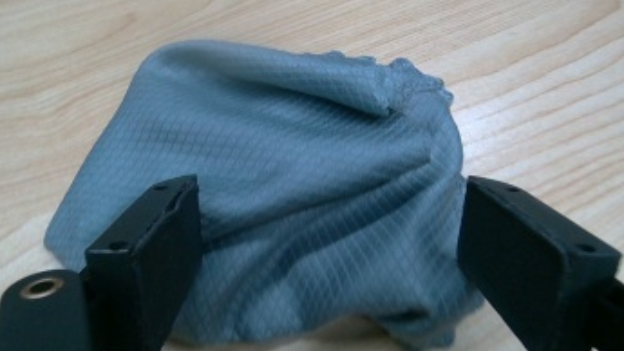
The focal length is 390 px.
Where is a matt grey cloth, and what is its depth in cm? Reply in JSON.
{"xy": [315, 138], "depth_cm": 11.7}
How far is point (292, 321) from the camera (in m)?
0.12
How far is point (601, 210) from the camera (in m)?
0.14
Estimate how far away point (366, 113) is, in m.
0.11
